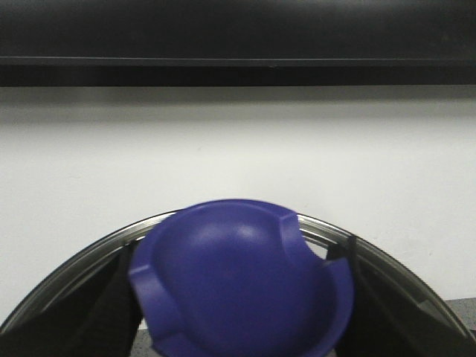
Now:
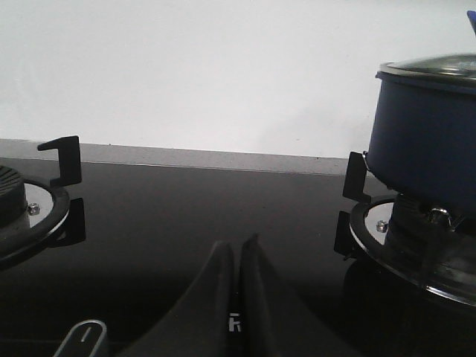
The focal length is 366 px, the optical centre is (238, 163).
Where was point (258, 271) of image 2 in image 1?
on the gripper
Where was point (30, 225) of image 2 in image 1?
out of view
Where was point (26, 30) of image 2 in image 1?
out of view
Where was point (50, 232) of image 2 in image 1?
out of view
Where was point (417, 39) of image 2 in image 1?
[388, 184]
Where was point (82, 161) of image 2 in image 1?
out of view
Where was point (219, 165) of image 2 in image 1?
out of view
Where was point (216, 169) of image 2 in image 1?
out of view
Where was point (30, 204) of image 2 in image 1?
out of view
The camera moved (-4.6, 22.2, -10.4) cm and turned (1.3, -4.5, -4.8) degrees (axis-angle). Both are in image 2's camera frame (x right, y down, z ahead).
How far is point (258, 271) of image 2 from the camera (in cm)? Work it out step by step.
Match in image 1: it moves with the camera, so can't triangulate
Estimated depth: about 9.1 cm
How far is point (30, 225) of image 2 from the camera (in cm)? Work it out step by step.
Match in image 1: out of view, so can't triangulate
Estimated depth: about 30.6 cm
